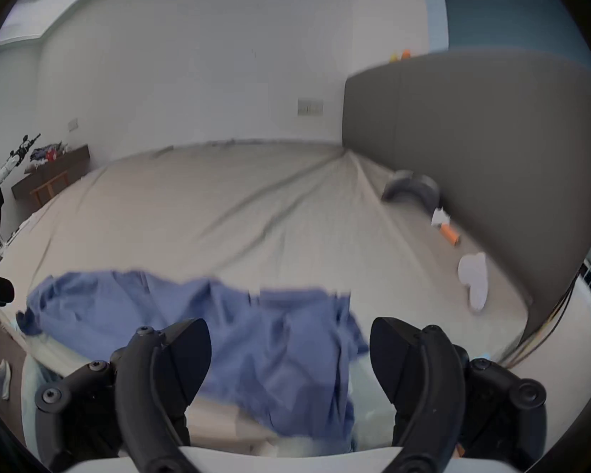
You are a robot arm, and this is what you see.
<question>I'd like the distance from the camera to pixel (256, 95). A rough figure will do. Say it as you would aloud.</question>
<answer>one hundred fourteen centimetres</answer>
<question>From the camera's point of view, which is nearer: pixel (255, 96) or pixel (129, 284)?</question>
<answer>pixel (129, 284)</answer>
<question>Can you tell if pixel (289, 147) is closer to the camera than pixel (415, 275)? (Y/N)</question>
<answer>N</answer>
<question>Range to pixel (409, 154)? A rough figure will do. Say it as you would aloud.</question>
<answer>sixty-one centimetres</answer>
